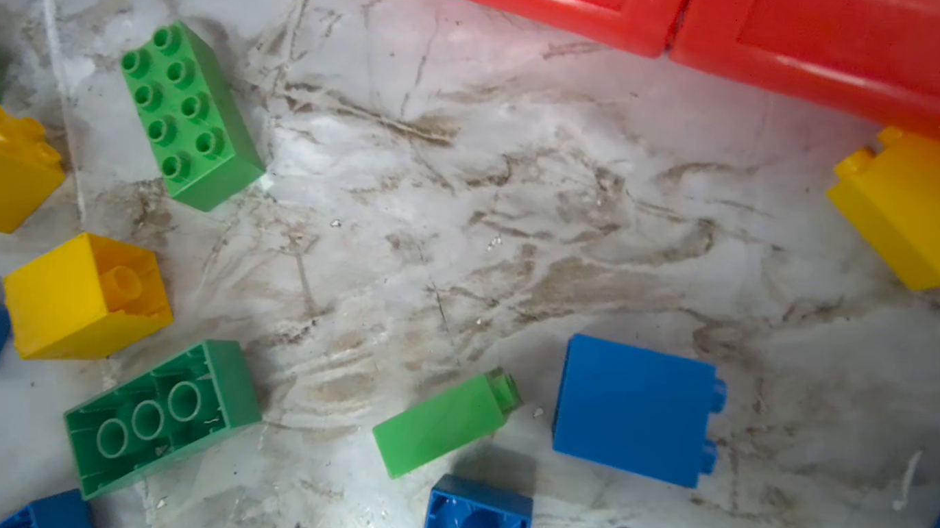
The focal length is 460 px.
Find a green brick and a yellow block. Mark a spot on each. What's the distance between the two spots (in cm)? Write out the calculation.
Green brick: at (174, 410), depth ≈ 16.4 cm
Yellow block: at (87, 299), depth ≈ 16.6 cm
Gap across the image ≈ 4.9 cm
Depth gap = 16.6 - 16.4 = 0.2 cm
Straight-line distance = √(gap across the image² + depth gap²) = √(4.9² + 0.2²) = 4.9 cm
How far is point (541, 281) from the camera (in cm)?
16.6
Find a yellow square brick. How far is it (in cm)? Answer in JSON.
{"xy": [932, 202], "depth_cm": 13.2}
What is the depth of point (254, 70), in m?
0.200
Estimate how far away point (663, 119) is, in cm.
16.4
